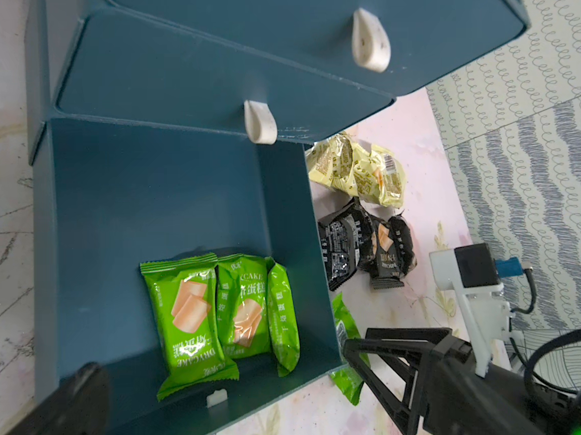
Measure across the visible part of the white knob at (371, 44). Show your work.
True size ~ 2.1 cm
Opposite edges: (371, 13), (371, 70)
Size in the image = 70 - 13 = 57 px
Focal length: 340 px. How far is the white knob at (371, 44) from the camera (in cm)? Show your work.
Depth = focal length * true size / size in the image = 340 * 2.1 / 57 = 12.5 cm
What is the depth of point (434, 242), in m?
0.529
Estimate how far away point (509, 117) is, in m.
0.655
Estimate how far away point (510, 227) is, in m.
0.655
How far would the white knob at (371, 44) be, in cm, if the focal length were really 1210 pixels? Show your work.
Depth = focal length * true size / size in the image = 1210 * 2.1 / 57 = 44.6 cm
